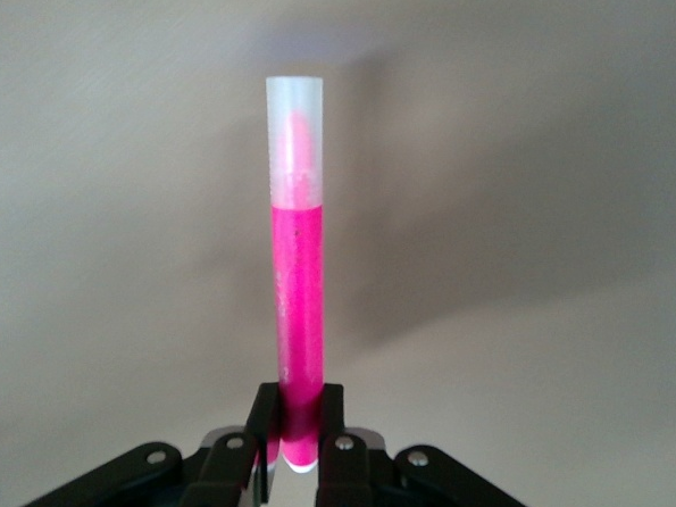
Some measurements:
Q: Find the distance between pixel (639, 152) and the magenta pen at (298, 317).
A: about 0.146 metres
Q: What distance is the magenta pen at (298, 317) from the camera at?
A: about 0.135 metres
Q: What's the range from the camera to pixel (63, 230)?
A: about 0.182 metres
Q: Determine the distance from pixel (63, 230) to pixel (528, 59).
A: about 0.195 metres
Q: What distance is there between pixel (34, 49) and pixel (380, 396)?
A: about 0.205 metres
Q: What's the distance to pixel (380, 396) from the camera position?
A: about 0.221 metres
